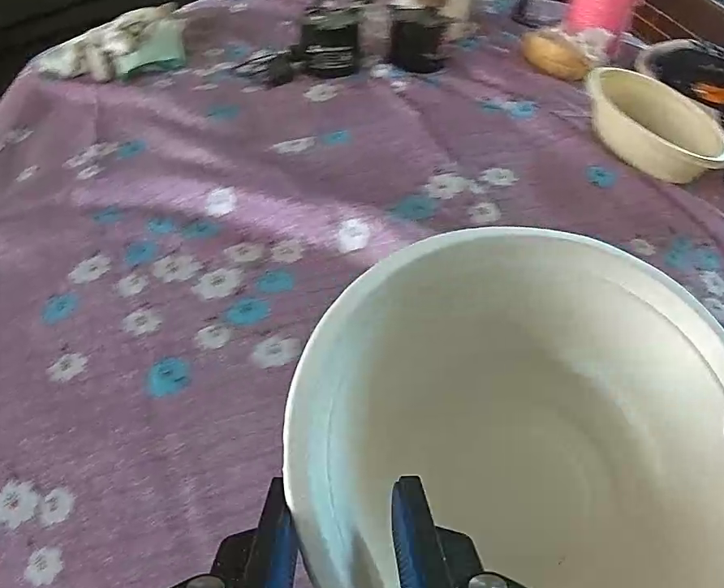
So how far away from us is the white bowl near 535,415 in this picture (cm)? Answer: 16
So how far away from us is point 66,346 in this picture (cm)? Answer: 24
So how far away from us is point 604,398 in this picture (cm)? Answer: 16
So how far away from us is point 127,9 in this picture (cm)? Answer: 115
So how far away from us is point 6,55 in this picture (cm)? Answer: 106
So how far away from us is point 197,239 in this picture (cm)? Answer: 29
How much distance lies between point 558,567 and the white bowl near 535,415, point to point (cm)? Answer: 5
